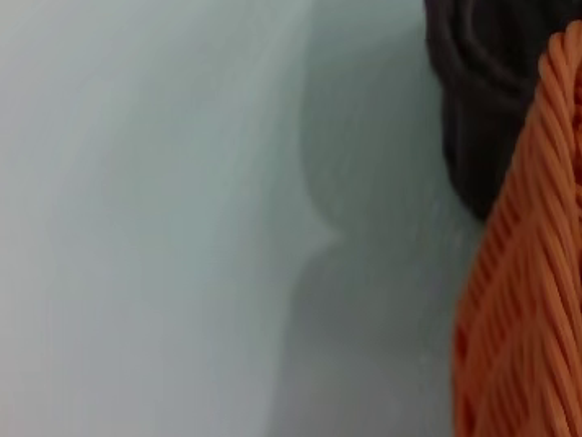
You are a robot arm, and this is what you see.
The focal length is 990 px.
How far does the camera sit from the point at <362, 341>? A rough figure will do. 38 centimetres.
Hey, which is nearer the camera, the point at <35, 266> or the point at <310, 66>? The point at <35, 266>.
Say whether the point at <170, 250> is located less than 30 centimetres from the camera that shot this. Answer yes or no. No.
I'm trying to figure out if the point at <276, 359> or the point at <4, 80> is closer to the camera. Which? The point at <276, 359>.
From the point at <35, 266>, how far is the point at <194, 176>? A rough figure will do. 8 centimetres.
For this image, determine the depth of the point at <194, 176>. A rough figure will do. 43 centimetres.
